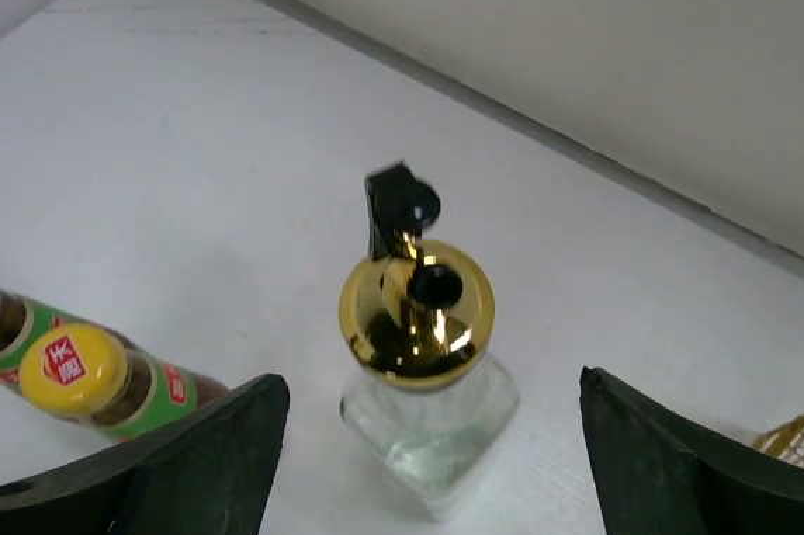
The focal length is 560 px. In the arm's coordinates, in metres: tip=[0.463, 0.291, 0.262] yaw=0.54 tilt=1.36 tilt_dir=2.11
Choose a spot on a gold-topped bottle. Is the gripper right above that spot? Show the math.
Gold-topped bottle: pixel (442, 427)
Going straight down, the gripper lands at: (433, 383)
Offset right in the picture ≈ 0.003 m
Offset up in the picture ≈ -0.002 m
Picture right, in the arm's axes = (cos(yaw), sin(yaw)) = (cos(0.54), sin(0.54)) = (0.858, 0.514)
Picture up, in the arm's axes = (-sin(yaw), cos(yaw)) = (-0.514, 0.858)
Move = offset right × picture right + offset up × picture up = 0.003 × (0.858, 0.514) + (-0.002) × (-0.514, 0.858) = (0.004, 0.000) m
Target = tip + move = (0.463, 0.291) + (0.004, 0.000) = (0.467, 0.291) m
Length of the move = √(0.004² + 0.000²) = 0.004 m
Lined up (within 0.02 m)? 0.004 < 0.02, so yes
